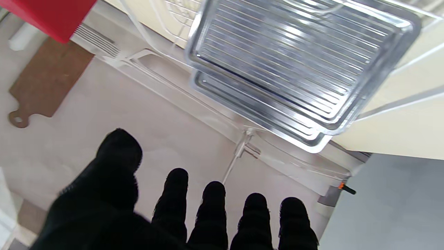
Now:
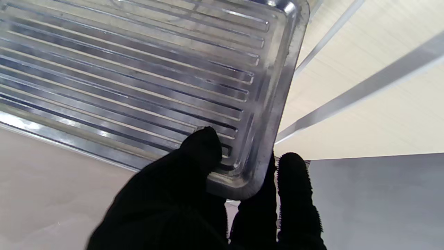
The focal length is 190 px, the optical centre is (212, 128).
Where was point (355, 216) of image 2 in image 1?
[402, 216]
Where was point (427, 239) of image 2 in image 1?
out of view
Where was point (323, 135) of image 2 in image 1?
[395, 128]
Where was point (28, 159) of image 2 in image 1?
[146, 101]
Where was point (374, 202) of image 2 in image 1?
[427, 209]
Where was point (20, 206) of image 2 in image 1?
[139, 132]
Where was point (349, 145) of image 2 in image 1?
[419, 143]
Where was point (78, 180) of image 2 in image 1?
[176, 123]
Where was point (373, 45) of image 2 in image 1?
out of view
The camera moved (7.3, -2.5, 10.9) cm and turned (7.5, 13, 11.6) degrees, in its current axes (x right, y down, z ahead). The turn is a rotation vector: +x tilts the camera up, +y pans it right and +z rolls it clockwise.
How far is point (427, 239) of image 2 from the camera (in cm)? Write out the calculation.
Match in image 1: out of view, so can't triangulate
Depth ~ 47.3 cm
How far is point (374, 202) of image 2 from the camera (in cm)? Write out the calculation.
Match in image 1: (427, 209)
Lens distortion: too large to triangulate
Depth ~ 61.3 cm
